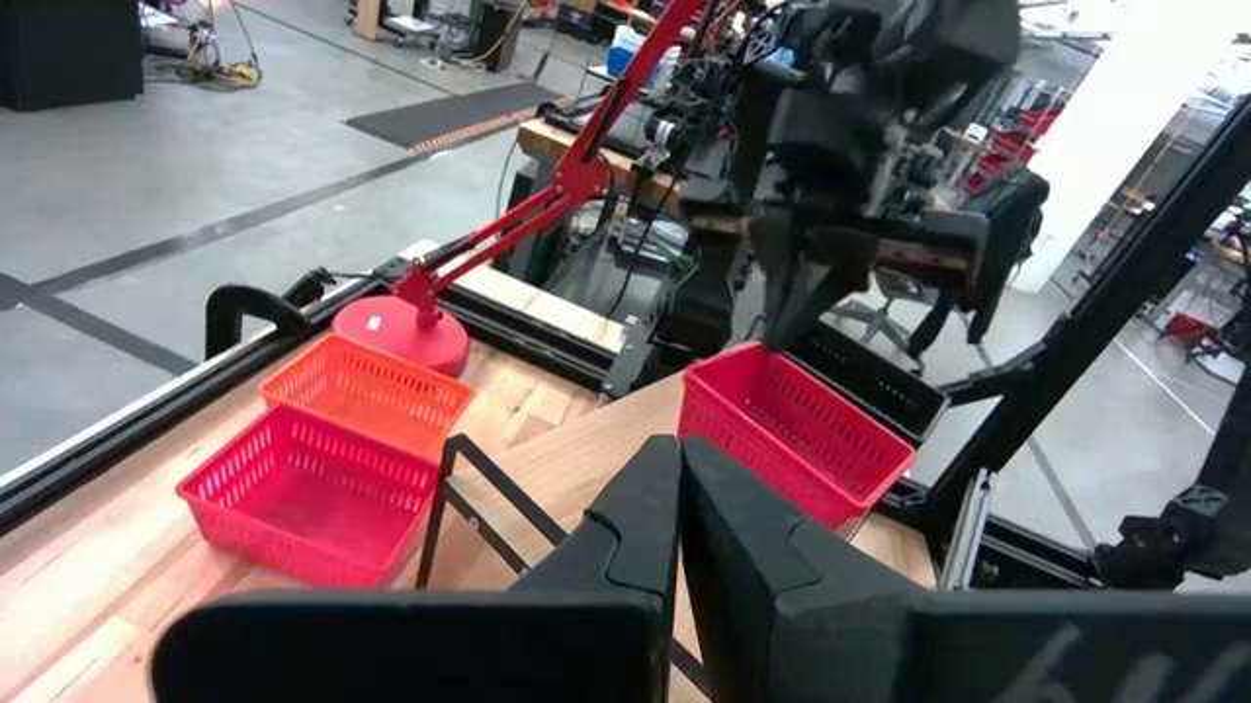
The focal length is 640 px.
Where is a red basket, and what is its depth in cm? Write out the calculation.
Position in the image: (309, 496)
Opposite edges: (275, 569), (331, 423)
Apparent size = sqrt((331 - 275)**2 + (569 - 423)**2) = 156 px
Actual size ~ 11.7 cm
Depth = focal length * actual size / apparent size = 640 * 11.7 / 156 = 48.0 cm
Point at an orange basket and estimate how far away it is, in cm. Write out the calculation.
Position in the image: (345, 381)
Opposite edges: (289, 365), (455, 421)
Apparent size = sqrt((455 - 289)**2 + (421 - 365)**2) = 175 px
Actual size ~ 15.7 cm
Depth = focal length * actual size / apparent size = 640 * 15.7 / 175 = 57.4 cm
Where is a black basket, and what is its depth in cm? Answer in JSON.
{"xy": [905, 403], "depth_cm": 57.5}
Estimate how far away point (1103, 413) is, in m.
3.613
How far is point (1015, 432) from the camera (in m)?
0.673
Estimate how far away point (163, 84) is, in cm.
331.7
